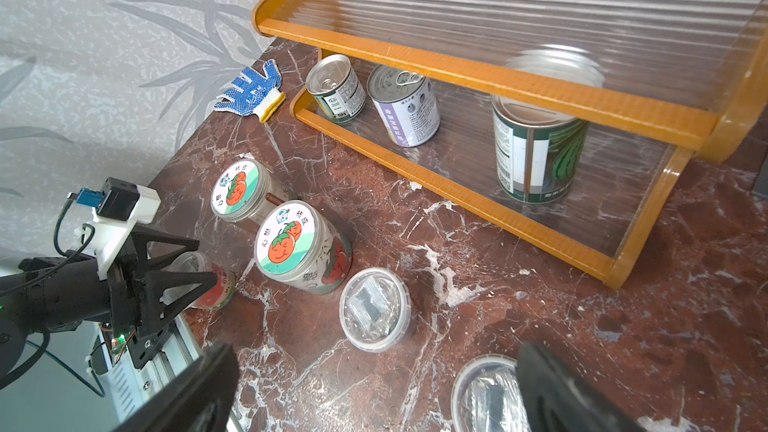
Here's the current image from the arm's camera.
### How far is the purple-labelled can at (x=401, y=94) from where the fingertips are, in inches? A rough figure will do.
That's about 11 in.

